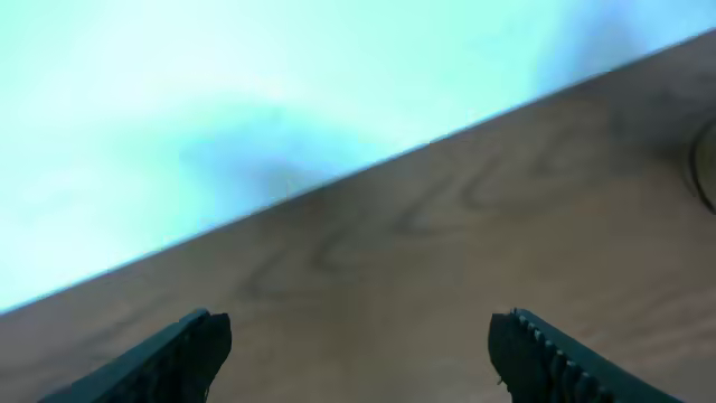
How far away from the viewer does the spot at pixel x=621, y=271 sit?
15.8 inches
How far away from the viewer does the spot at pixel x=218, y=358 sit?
3.9 inches
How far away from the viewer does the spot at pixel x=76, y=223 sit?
15.1 inches
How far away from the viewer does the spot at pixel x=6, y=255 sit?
15.1 inches
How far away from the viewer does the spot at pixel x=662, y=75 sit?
21.2 inches
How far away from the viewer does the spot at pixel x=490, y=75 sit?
17.8 inches
